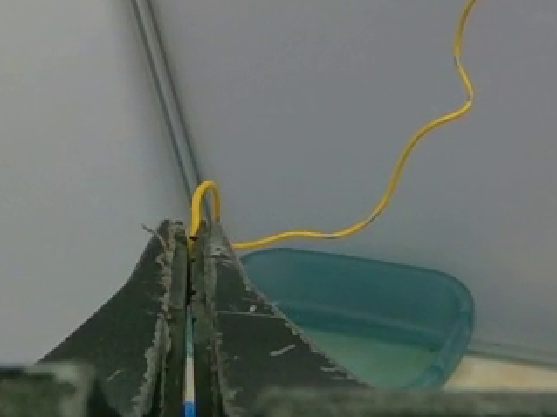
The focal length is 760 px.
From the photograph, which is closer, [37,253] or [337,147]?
[37,253]

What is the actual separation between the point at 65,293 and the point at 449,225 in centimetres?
50.0

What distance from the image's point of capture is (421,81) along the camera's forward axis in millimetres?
918

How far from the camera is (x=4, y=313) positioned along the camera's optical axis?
86.7 centimetres

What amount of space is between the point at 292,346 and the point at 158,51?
3.324 ft

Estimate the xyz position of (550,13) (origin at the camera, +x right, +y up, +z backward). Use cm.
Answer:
(28.4, 20.7, -81.4)

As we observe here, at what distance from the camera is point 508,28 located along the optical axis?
0.841 metres

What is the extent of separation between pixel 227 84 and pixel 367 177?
9.04 inches

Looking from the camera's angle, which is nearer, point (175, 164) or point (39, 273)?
point (39, 273)

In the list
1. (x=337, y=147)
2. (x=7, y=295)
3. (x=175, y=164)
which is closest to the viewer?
(x=7, y=295)

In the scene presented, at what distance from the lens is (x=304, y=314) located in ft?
3.749

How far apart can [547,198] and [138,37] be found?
57.1 cm

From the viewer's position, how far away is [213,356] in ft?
0.279

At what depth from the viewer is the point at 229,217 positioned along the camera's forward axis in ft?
3.854

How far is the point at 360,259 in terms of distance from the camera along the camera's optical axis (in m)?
1.087

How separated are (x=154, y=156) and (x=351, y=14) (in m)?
0.363

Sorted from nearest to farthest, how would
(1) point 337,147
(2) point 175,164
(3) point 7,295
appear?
(3) point 7,295, (1) point 337,147, (2) point 175,164

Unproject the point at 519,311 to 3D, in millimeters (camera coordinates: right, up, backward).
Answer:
(305, -130, -1027)

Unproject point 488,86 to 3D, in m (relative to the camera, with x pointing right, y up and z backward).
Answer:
(0.237, 0.142, -0.887)

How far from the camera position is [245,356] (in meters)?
0.083

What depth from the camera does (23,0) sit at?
2.800 ft

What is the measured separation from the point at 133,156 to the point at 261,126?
18.5 centimetres
